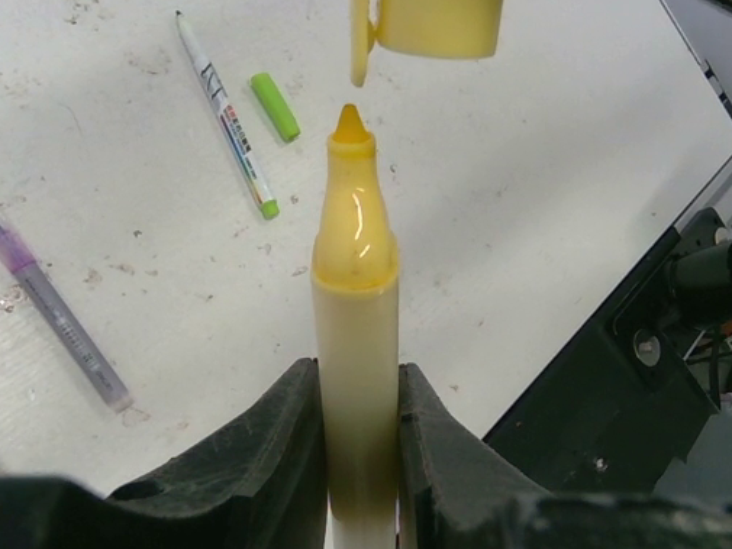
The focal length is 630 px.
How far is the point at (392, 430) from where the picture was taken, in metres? approx. 0.112 m
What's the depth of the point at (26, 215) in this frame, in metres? approx. 0.313 m
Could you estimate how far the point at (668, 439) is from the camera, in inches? approx. 18.9 in
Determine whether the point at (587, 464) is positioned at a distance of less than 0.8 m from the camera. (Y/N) Y
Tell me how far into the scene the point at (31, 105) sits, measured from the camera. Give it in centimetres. approx. 32.8 cm
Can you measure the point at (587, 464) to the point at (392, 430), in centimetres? approx. 37.3 cm
